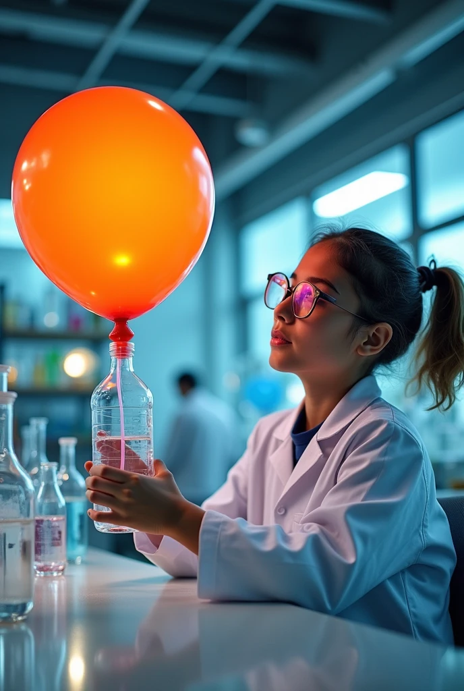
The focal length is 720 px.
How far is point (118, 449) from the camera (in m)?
1.151
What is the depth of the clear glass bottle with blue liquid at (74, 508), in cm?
169.5
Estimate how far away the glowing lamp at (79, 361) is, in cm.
594.9
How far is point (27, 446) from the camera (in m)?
1.809
